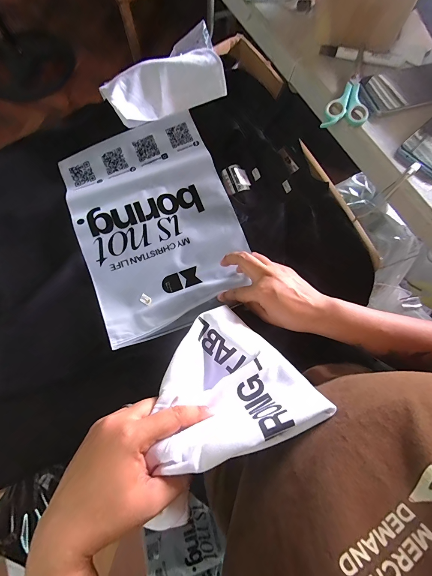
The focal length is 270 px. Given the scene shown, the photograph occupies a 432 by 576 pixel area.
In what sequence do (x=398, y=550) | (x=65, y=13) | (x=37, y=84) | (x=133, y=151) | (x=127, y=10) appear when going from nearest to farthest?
(x=398, y=550) < (x=133, y=151) < (x=127, y=10) < (x=65, y=13) < (x=37, y=84)

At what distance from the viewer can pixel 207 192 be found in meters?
0.441

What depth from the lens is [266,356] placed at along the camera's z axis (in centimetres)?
30.3

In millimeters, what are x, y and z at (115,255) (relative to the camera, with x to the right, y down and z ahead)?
(-154, -50, 412)

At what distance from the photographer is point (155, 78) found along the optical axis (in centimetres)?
44.4

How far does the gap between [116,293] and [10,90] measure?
6.938 ft

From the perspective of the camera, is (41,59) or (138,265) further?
(41,59)

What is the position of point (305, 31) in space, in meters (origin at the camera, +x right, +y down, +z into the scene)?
(0.166, -0.474, 0.497)

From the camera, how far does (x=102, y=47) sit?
5.433 ft

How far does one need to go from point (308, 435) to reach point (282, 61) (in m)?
0.607

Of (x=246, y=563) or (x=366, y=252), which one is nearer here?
(x=246, y=563)

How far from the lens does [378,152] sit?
16.12 inches

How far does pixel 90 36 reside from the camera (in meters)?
1.602

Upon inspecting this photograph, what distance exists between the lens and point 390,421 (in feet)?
0.682

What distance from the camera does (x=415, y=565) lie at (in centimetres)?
14.2

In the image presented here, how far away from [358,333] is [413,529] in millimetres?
196

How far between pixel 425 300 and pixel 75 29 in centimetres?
223.3

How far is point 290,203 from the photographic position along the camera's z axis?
437mm

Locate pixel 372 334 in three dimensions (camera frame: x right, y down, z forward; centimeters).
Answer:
(18.5, 5.5, 31.8)

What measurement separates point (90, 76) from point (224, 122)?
54.14 inches

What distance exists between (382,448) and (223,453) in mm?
119

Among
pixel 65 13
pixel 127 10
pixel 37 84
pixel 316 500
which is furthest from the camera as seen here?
pixel 37 84

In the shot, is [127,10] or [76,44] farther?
[76,44]
